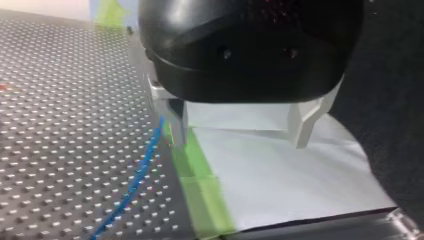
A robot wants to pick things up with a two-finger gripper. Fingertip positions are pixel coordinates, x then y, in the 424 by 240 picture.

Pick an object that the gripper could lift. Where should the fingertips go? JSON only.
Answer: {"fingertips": [[143, 147], [162, 152]]}

